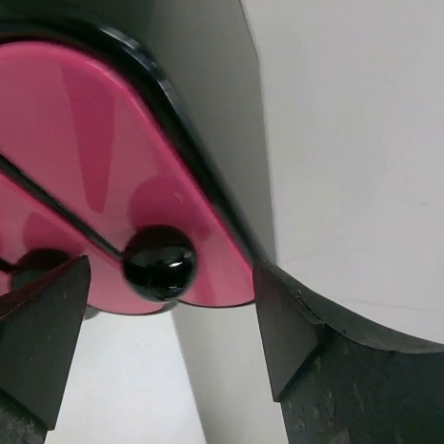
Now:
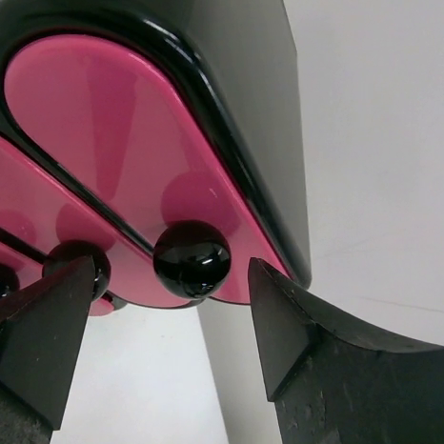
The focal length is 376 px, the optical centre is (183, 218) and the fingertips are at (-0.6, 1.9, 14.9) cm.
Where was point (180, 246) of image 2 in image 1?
[147, 250]
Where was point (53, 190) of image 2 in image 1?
[18, 198]
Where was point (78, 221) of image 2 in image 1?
[46, 229]
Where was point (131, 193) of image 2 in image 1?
[97, 200]
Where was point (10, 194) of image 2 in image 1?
out of view
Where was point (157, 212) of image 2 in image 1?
[124, 218]
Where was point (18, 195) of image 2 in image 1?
out of view
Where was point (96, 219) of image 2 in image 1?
[64, 227]
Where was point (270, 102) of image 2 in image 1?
[232, 106]
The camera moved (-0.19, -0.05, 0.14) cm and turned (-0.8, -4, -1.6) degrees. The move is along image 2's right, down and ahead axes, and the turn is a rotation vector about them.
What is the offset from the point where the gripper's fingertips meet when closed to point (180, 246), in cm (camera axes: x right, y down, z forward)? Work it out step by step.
Same point in image 1: (147, 250)
Lens distortion: small
Without the rotation = (147, 250) rotated by (0.8, 4, 1.6) degrees = (173, 244)
Shift in x = 173 − 180 = -7 px, too small to triangulate
Estimated depth ≈ 13.5 cm
Right of the camera = (x − centre x) × depth ÷ focal length = (180 − 183) × 13.5 ÷ 376 = -0.1 cm
Down from the camera = (y − centre y) × depth ÷ focal length = (246 − 218) × 13.5 ÷ 376 = 1.0 cm
From the fingertips = (right, down, depth) − fingertips = (-0.1, 1.0, 13.5) − (-0.6, 1.9, 14.9) = (0.5, -0.9, -1.4) cm
Between the fingers? maybe
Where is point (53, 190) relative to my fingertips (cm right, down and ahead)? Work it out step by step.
Same point in image 1: (18, 198)
Lens distortion: small
Without the rotation = (18, 198) rotated by (0.8, 4, 1.6) degrees = (49, 189)
Shift in x = 49 − 53 = -4 px, too small to triangulate
Estimated depth ≈ 13.4 cm
Right of the camera = (x − centre x) × depth ÷ focal length = (53 − 183) × 13.4 ÷ 376 = -4.6 cm
Down from the camera = (y − centre y) × depth ÷ focal length = (190 − 218) × 13.4 ÷ 376 = -1.0 cm
From the fingertips = (right, down, depth) − fingertips = (-4.6, -1.0, 13.4) − (-0.6, 1.9, 14.9) = (-4.0, -2.9, -1.5) cm
Between the fingers? no
